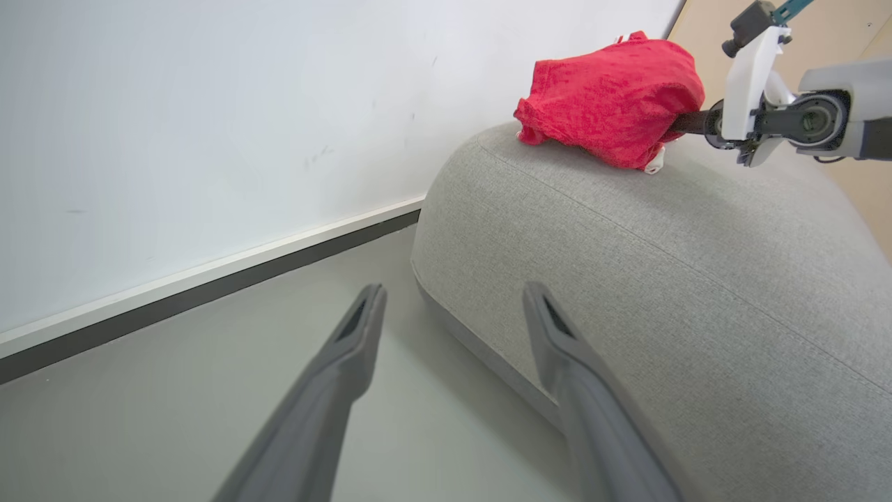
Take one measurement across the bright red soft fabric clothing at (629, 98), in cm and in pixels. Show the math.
Physical size ≈ 17.5 cm
Opposite edges: (533, 74), (702, 117)
Apparent size = √((702 - 533)² + (117 - 74)²) = 174 px
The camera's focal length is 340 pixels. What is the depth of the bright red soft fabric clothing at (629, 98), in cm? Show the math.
Depth = focal length × physical size / apparent size = 340 × 17.5 / 174 = 34.2 cm
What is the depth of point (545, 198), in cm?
36.0
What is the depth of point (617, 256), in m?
0.322
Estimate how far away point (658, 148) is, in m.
0.373
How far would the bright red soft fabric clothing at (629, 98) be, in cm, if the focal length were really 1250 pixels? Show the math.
Depth = focal length × physical size / apparent size = 1250 × 17.5 / 174 = 125.7 cm
